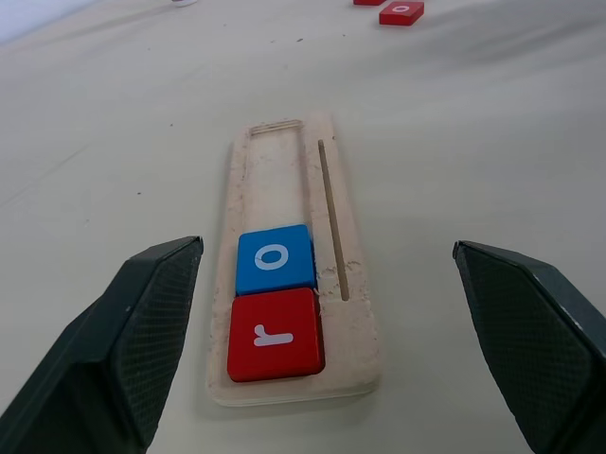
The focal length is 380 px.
(1) Depth to point <236, 311>, please. I need it in cm. Format: JSON
Solution: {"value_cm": 13.7}
(2) What is the distance between the camera and point <282, 381> in cm? Format: JSON
Solution: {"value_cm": 12.2}
(3) Determine whether point <283, 289> or point <110, 308> is closer to the camera. Format: JSON
Solution: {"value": "point <110, 308>"}
(4) Out of point <181, 275> and point <325, 227>, which one is the farther away? Format: JSON
Solution: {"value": "point <325, 227>"}
